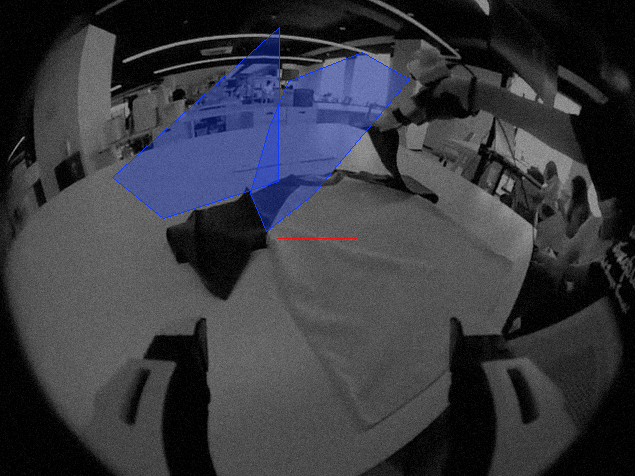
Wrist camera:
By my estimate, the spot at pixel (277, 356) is 16.2cm from the camera.
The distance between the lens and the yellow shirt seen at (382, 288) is 23.5cm.
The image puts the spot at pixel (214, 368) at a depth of 14.0cm.
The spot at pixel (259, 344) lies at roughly 16.9cm from the camera.
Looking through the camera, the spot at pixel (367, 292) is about 22.9cm away.
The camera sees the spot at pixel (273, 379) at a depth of 14.4cm.
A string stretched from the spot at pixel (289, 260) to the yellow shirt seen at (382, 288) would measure 11.8cm.
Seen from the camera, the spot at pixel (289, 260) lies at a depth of 25.6cm.
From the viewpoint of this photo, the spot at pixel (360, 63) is 466.5cm away.
